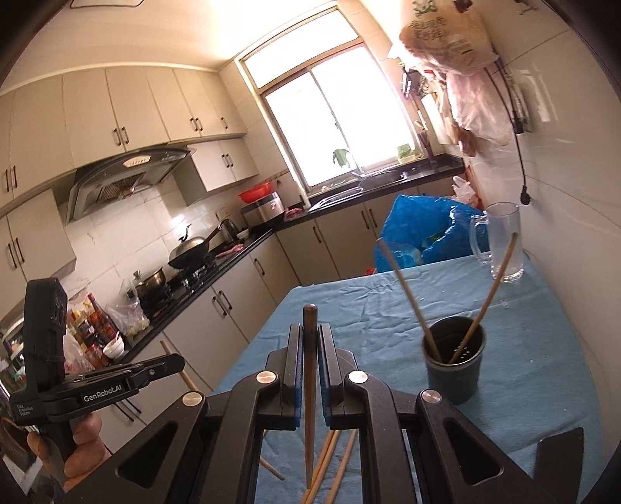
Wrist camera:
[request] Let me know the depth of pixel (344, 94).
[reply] It's roughly 164 cm from the lens.
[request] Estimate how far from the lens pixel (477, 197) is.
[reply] 98 cm.
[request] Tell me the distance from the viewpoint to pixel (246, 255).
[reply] Roughly 152 cm.
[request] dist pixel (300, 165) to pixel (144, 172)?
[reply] roughly 145 cm
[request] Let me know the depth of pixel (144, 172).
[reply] Close to 112 cm.
